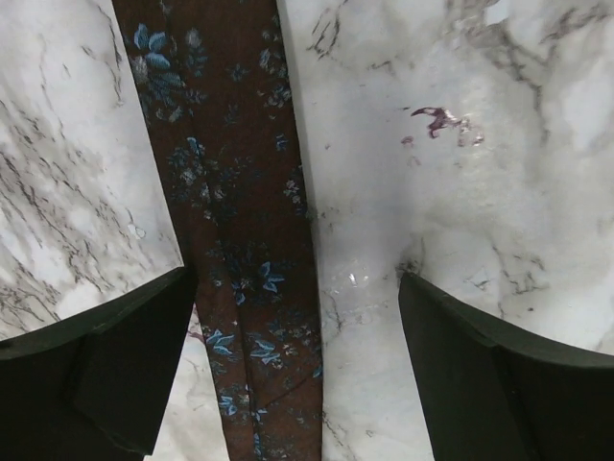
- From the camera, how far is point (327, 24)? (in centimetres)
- About 11.5 cm
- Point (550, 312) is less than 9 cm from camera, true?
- No
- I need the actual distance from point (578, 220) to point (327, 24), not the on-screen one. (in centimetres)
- About 11.3 cm
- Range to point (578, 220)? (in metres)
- About 0.137 m
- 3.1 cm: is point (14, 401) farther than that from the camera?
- Yes
